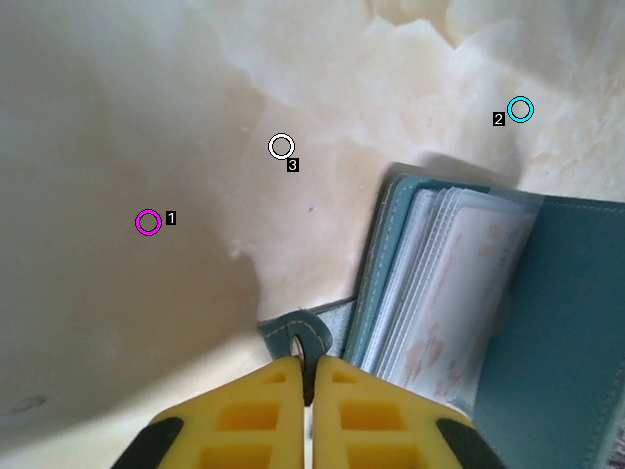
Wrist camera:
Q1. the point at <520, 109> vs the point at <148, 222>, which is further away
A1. point at <520, 109>

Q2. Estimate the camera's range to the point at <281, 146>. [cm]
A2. 8.7

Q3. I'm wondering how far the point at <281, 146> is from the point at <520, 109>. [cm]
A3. 10.8

